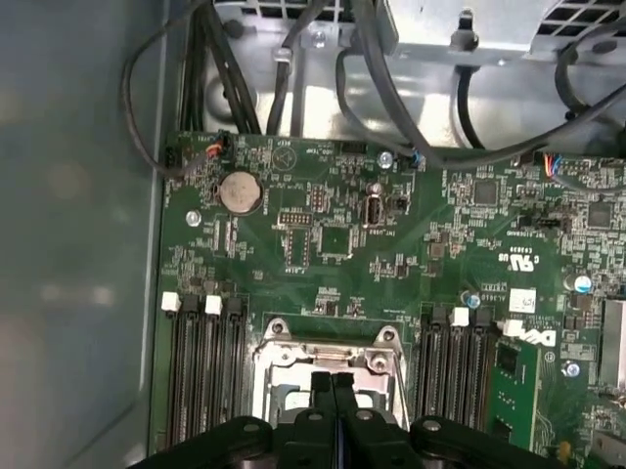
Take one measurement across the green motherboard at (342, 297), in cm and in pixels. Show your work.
Physical size ≈ 22.7 cm
Edge pixels: (158, 291), (613, 308)
Size in the image = √((613 - 158)² + (308 - 291)²) = 455 px
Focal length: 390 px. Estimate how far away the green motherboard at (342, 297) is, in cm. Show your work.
Distance from the camera = focal length × physical size / size in the image = 390 × 22.7 / 455 = 19.5 cm
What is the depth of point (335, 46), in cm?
20.8
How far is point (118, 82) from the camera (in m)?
0.152
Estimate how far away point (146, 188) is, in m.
0.182
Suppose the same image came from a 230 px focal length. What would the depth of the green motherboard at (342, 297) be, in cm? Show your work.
Distance from the camera = focal length × physical size / size in the image = 230 × 22.7 / 455 = 11.5 cm
